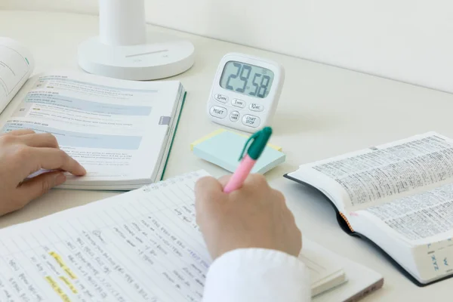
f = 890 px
Q: Camera distance of the green pen cap, in centimetres? No need to be exact.
A: 68
Q: Camera distance of the lamp base, in centimetres? No need to be exact.
A: 112
Q: Camera distance of the pink pen seen at (248, 158), in centimetres? No need to be exact.
A: 69
Q: Camera distance of the spot at (213, 231), in centimetres? No need to be exact.
A: 70
Q: Camera distance of the white digital timer, in centimetres? No need to be exact.
A: 98
Q: Camera distance of the blue sticky note pad, in centimetres? No need to be exact.
A: 89
Q: Give the depth of the spot at (211, 116) relative to the camera. Measure in centimetres. No need to be exact.
A: 99
Q: depth of the spot at (108, 158)
Measure in centimetres. No need to be exact.
A: 88
